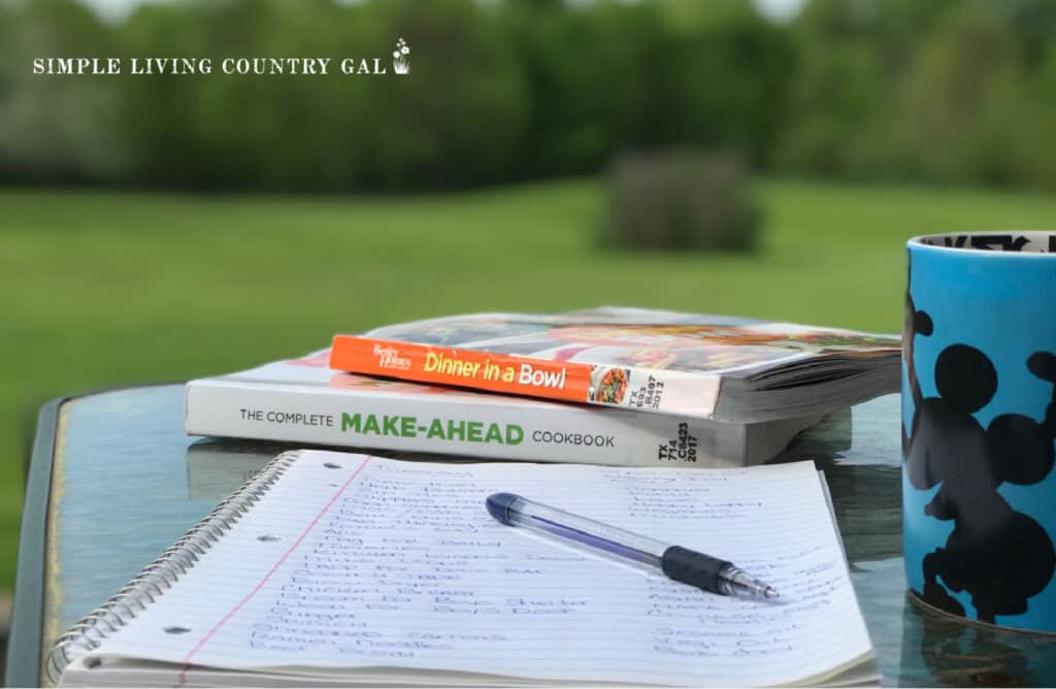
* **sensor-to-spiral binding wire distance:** 65.2 centimetres
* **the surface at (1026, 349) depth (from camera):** 62.5 centimetres
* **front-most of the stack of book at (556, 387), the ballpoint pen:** the ballpoint pen
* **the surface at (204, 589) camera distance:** 63.8 centimetres
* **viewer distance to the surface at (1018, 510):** 63.2 centimetres
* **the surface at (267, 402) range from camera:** 87.2 centimetres
